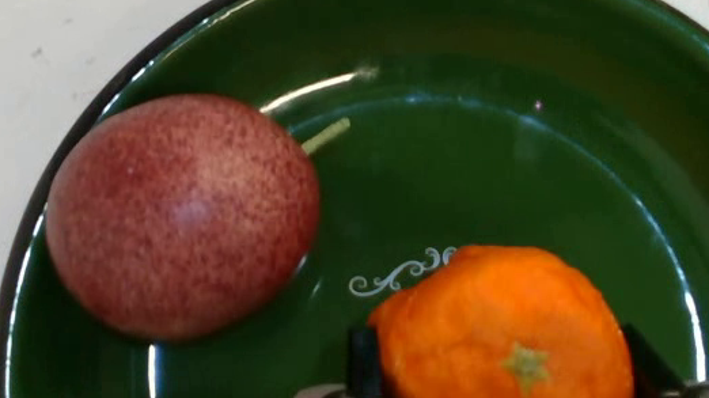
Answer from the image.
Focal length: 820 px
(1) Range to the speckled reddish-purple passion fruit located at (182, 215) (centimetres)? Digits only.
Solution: 18.6
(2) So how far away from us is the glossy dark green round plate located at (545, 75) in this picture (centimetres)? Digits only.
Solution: 25.0
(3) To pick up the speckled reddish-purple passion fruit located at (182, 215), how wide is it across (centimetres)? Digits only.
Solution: 6.5
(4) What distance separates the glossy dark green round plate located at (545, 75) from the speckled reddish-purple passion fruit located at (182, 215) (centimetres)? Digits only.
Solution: 12.5
